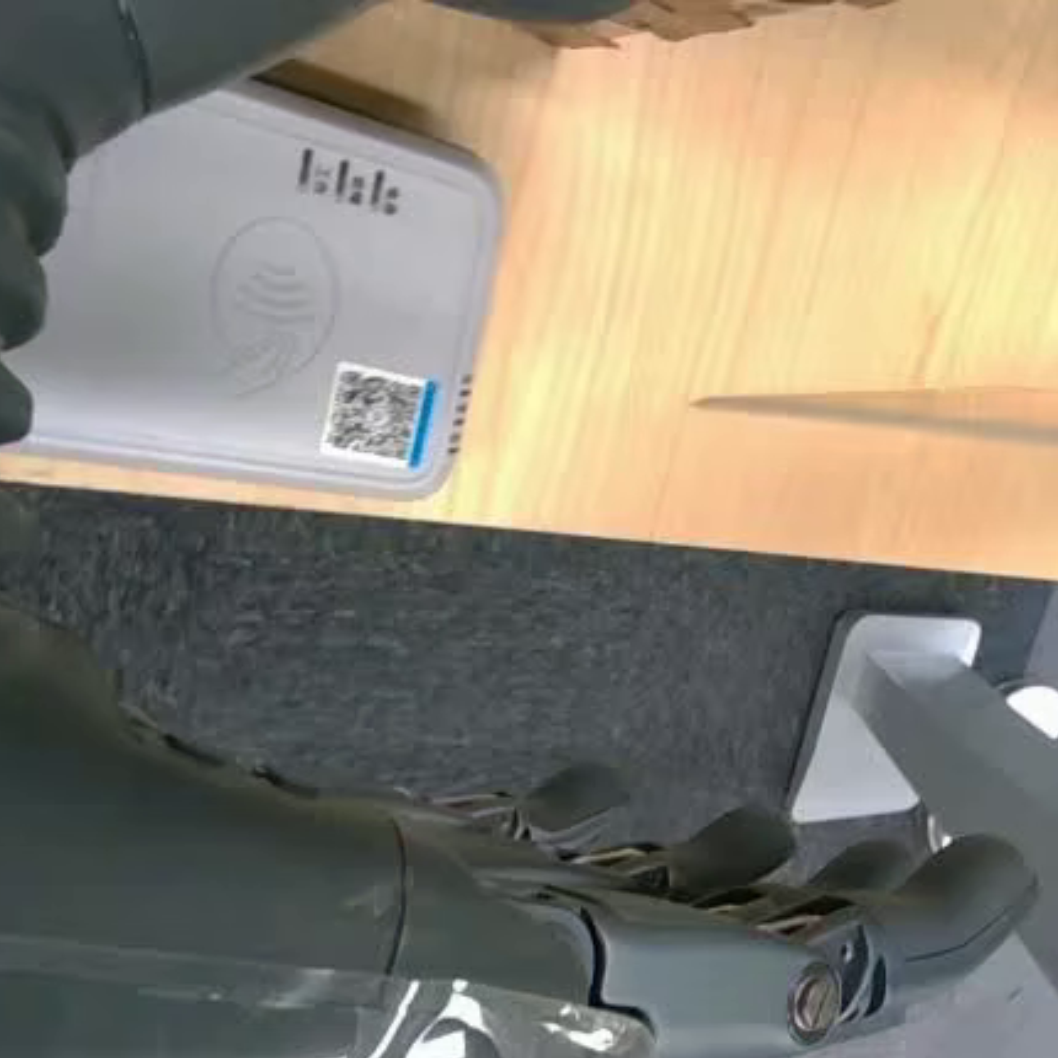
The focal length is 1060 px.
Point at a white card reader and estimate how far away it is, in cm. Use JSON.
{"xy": [259, 284], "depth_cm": 23.0}
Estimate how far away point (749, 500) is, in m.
0.361
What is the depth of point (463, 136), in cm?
27.1
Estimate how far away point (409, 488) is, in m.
0.264
